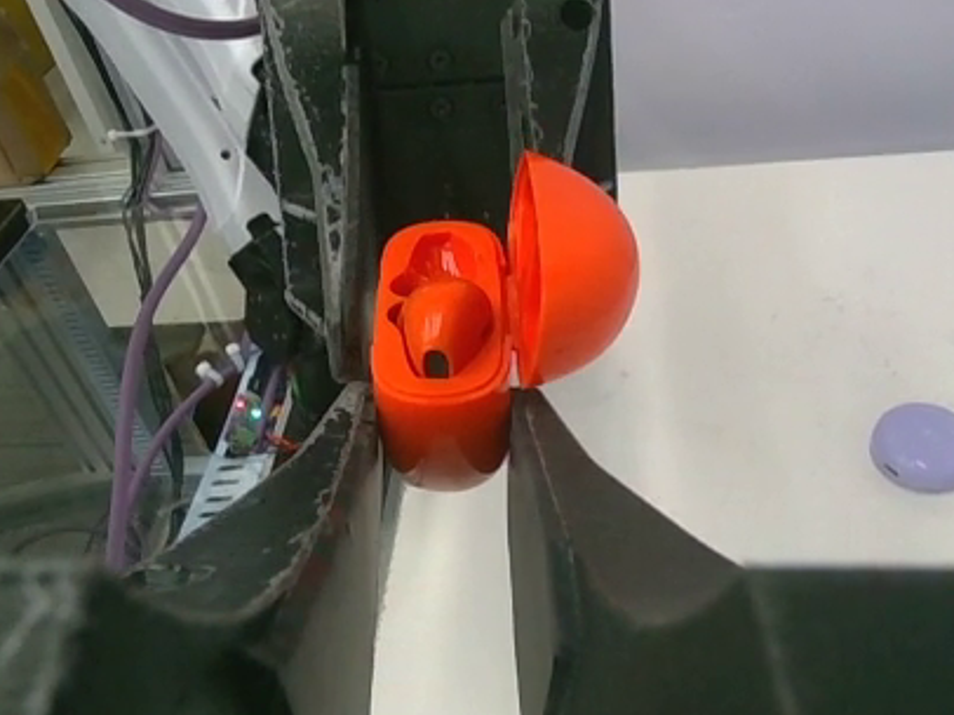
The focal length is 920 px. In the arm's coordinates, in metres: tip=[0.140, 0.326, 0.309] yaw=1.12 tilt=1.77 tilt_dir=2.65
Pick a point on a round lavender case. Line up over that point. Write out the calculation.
Round lavender case: at (926, 445)
Spot straight below the gripper: (448, 404)
Gap right in the picture ≈ 0.195 m
Gap up in the picture ≈ 0.202 m, ignoring height (the point only appears below the landing spot because of the viewpoint)
Picture right, in the arm's axes = (cos(yaw), sin(yaw)) = (cos(1.12), sin(1.12)) = (0.436, 0.900)
Picture up, in the arm's axes = (-sin(yaw), cos(yaw)) = (-0.900, 0.436)
Move = gap right × picture right + gap up × picture up = 0.195 × (0.436, 0.900) + 0.202 × (-0.900, 0.436) = (-0.097, 0.264) m
Goal = tip + move = (0.140, 0.326) + (-0.097, 0.264) = (0.043, 0.590) m
Length of the move = √((-0.097)² + 0.264²) = 0.281 m
Already lined up (within 0.02 m)? 0.281 ≥ 0.02, so no
